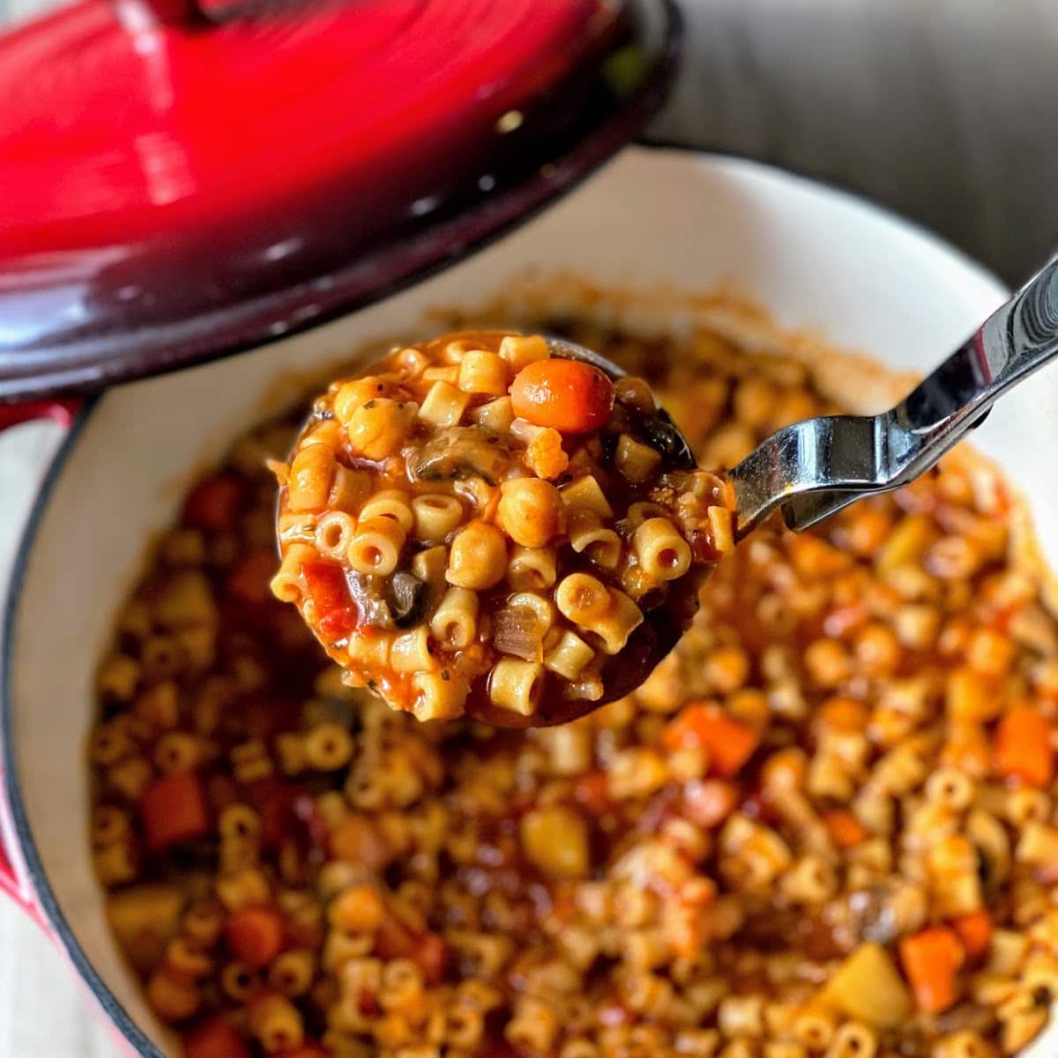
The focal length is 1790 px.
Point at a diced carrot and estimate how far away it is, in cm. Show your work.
Location: (562, 396)
Edges: (511, 387), (613, 403)
Apparent span = sqrt((613 - 511)^2 + (403 - 387)^2) = 103 px
Physical span: about 1.8 cm
Distance = focal length * physical span / apparent span = 1790 * 1.8 / 103 = 31.3 cm
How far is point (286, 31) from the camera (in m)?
0.376
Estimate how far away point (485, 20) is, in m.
0.374
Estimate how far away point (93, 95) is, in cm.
36.8
